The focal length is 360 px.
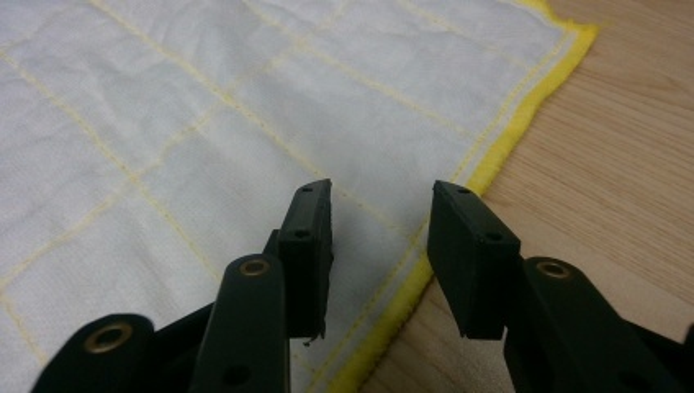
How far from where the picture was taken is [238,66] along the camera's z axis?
0.489 ft

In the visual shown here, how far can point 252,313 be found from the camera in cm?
5.3

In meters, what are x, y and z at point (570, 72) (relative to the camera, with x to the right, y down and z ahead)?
(0.095, -0.052, 0.150)

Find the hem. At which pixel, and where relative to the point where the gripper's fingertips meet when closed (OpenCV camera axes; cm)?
(506, 140), offset (5.1, -2.8, 2.0)

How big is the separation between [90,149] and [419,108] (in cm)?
12.3

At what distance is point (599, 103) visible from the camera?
0.142m

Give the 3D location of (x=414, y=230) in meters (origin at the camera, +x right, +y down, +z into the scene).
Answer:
(0.022, 0.011, 0.115)

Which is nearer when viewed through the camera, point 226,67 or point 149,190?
point 149,190

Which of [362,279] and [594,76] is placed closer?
[362,279]

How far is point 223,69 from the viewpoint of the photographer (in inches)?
5.83

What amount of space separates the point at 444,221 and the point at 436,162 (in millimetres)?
47

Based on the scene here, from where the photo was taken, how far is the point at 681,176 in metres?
0.126

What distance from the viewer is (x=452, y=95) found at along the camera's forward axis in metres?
0.143

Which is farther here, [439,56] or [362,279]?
[439,56]

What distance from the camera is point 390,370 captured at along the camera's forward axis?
9.5 centimetres

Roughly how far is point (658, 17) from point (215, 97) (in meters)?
0.208

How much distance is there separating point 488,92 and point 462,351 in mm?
100

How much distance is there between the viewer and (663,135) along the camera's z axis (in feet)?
0.443

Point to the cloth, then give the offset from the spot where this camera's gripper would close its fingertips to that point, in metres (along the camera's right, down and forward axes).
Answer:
[164, 123], offset (-0.078, -0.034, 0.022)
